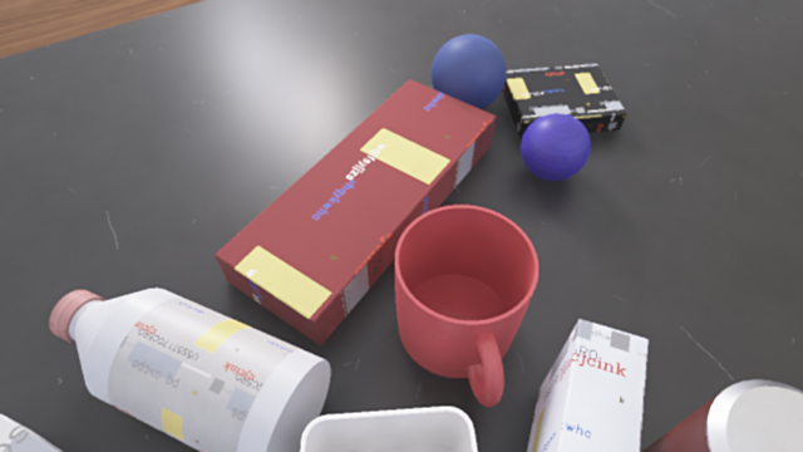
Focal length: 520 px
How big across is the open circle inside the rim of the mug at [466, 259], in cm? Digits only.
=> 7.6
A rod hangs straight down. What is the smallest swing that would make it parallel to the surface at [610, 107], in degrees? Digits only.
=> 89
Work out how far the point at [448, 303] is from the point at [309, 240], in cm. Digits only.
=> 10.4
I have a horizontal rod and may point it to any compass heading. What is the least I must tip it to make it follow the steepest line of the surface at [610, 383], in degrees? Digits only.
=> 0
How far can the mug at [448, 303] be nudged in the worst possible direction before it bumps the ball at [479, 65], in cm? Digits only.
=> 15.8
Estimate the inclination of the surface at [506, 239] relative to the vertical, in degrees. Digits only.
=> 0
